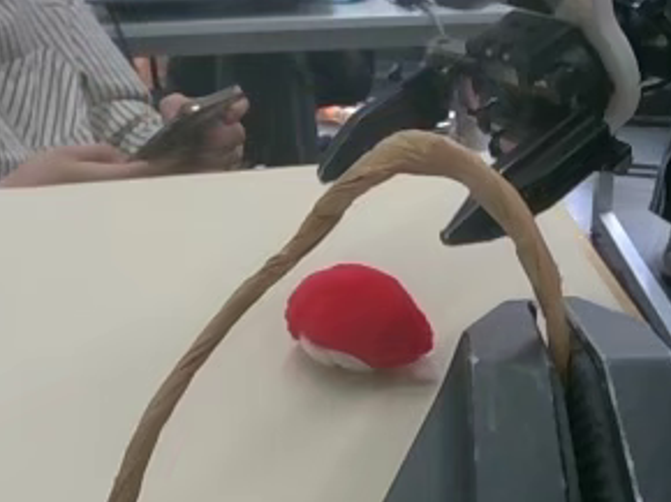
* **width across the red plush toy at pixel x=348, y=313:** 2.5 in
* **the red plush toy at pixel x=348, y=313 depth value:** 16.1 in
